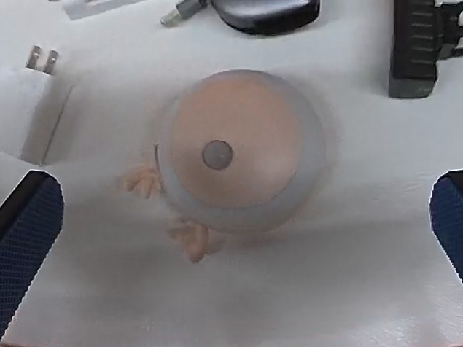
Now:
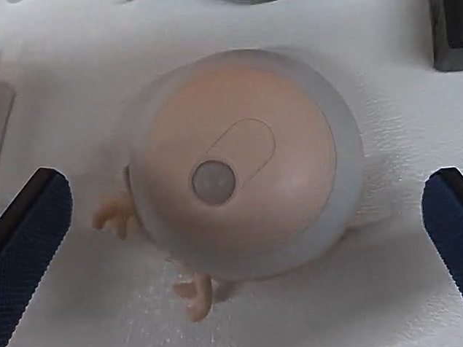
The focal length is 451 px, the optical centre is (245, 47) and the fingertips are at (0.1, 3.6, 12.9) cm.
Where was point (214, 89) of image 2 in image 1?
[223, 94]
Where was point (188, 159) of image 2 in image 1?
[201, 139]
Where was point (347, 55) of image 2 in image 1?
[322, 80]
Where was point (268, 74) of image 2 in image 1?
[262, 88]
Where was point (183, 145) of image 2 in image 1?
[197, 132]
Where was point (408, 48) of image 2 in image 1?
[370, 78]
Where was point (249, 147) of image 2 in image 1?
[243, 136]
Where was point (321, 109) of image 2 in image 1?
[297, 117]
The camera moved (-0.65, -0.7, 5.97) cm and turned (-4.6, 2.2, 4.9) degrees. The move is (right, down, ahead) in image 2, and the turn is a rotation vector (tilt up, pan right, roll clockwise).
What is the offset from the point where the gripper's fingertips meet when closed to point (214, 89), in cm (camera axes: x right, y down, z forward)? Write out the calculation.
In image 1: (223, 94)
Lens distortion: small
With the camera's turn undone = (223, 94) rotated by (4.6, -2.2, -4.9) degrees = (208, 60)
Shift in y = 60 - 89 = -29 px
Pixels from centre = 60 - 47 = 13 px
Depth = (focal length × move down - pixels from centre × move ahead) / shift = (451 × (-0.7) - 13 × 5.97) / (-29) = (-315.7 - 77.61) / (-29) = -393.31 / (-29) = 13.6 cm
Right of the camera = (x - centre x) × depth / focal length = (214 - 245) × 13.6 / 451 = -0.9 cm
Down from the camera = (y - centre y) × depth / focal length = (89 - 47) × 13.6 / 451 = 1.3 cm
From the fingertips = (right, down, depth) - fingertips = (-0.9, 1.3, 13.6) - (0.1, 3.6, 12.9) = (-1.0, -2.3, 0.7) cm
If I closed now, would that point be between the fingertips? no
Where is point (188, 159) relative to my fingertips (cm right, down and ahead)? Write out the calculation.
In image 1: (201, 139)
Lens distortion: small
With the camera's turn undone = (201, 139) rotated by (4.6, -2.2, -4.9) degrees = (191, 106)
Shift in y = 106 - 159 = -53 px
Pixels from centre = 106 - 47 = 59 px
Depth = (focal length × move down - pixels from centre × move ahead) / shift = (451 × (-0.7) - 59 × 5.97) / (-53) = (-315.7 - 352.23) / (-53) = -667.93 / (-53) = 12.6 cm
Right of the camera = (x - centre x) × depth / focal length = (188 - 245) × 12.6 / 451 = -1.6 cm
Down from the camera = (y - centre y) × depth / focal length = (159 - 47) × 12.6 / 451 = 3.1 cm
From the fingertips = (right, down, depth) - fingertips = (-1.6, 3.1, 12.6) - (0.1, 3.6, 12.9) = (-1.7, -0.5, -0.3) cm
If I closed now, would that point be between the fingertips? yes
